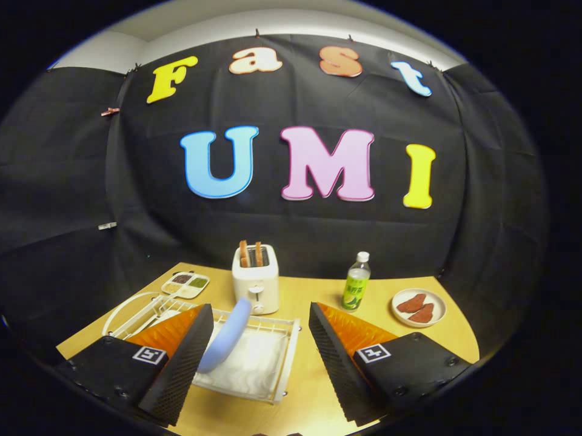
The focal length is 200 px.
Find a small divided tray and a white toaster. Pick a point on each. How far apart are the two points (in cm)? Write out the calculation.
Small divided tray: at (185, 284), depth ≈ 60.6 cm
White toaster: at (255, 280), depth ≈ 45.7 cm
Offset across the image ≈ 25.7 cm
Depth offset = 60.6 - 45.7 = 14.9 cm
Total distance = √(offset across the image² + depth offset²) = √(25.7² + 14.9²) = 29.7 cm
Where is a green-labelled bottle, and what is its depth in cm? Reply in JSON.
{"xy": [356, 282], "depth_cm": 45.5}
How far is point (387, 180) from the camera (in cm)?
61.9
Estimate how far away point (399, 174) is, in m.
0.60
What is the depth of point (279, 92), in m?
0.56
